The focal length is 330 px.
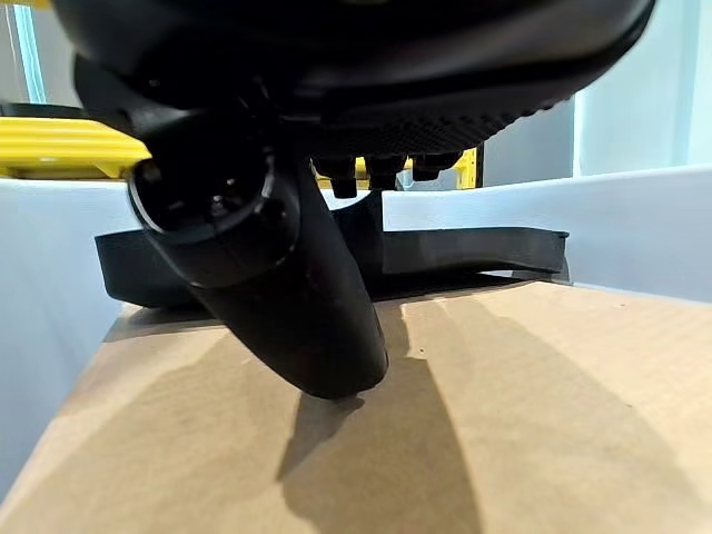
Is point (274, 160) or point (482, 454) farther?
point (482, 454)

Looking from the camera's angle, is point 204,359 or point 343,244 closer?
point 343,244

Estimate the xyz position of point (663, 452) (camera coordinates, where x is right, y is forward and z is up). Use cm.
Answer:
(7.2, 7.8, -4.1)

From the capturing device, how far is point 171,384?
0.119m

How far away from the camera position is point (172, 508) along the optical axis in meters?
0.070

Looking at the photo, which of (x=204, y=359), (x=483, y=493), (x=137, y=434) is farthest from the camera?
(x=204, y=359)

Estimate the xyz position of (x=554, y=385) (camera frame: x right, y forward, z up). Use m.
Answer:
(0.063, 0.107, -0.034)

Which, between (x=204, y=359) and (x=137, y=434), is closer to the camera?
(x=137, y=434)

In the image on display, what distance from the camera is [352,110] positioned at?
5.4cm

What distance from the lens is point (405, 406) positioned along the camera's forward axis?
0.310 ft

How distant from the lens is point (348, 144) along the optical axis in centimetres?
6.6

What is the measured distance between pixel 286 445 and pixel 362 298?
0.134ft

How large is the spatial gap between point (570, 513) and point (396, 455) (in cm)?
3.5

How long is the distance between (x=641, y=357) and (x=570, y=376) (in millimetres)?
33

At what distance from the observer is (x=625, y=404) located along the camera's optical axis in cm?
9.6

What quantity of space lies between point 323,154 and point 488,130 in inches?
1.30

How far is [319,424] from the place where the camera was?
0.088 meters

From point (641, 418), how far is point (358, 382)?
7.7 centimetres

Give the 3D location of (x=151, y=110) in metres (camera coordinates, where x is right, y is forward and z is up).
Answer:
(-0.030, 0.050, 0.025)

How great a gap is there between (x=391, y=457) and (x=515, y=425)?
0.118 ft

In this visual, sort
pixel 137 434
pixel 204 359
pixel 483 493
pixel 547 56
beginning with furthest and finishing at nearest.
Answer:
1. pixel 204 359
2. pixel 137 434
3. pixel 483 493
4. pixel 547 56

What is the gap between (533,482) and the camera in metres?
0.072

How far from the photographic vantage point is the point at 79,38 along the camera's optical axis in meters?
0.041
